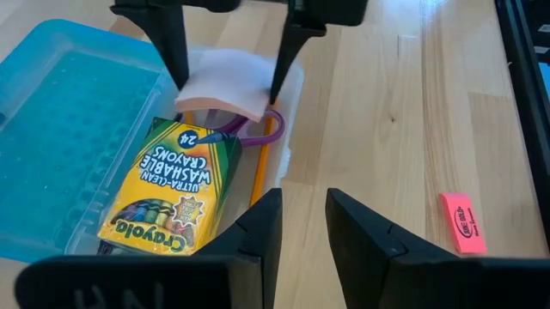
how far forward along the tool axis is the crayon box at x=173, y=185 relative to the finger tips 8 cm
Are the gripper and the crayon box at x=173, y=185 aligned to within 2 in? no
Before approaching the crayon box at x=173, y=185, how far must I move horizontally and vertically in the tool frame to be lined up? 8 cm left and 3 cm down
